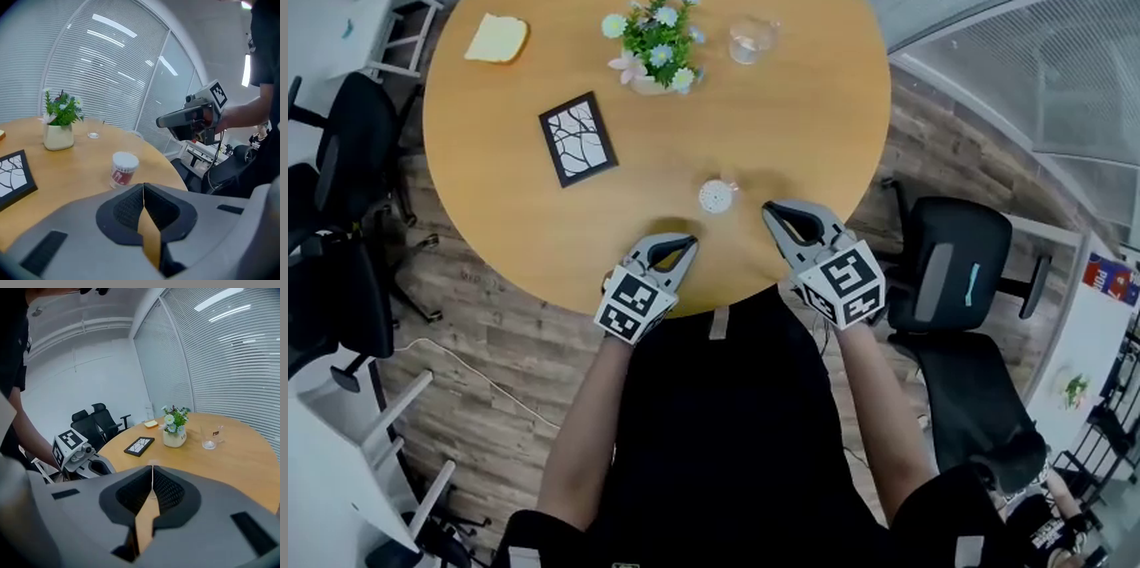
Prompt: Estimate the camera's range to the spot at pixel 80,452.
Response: Roughly 0.6ft from the viewpoint.

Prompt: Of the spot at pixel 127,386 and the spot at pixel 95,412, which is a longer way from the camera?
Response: The spot at pixel 127,386 is the farther one.

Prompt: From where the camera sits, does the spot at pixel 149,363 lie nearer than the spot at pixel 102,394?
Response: Yes.

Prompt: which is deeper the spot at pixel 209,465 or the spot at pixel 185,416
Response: It's the spot at pixel 185,416.

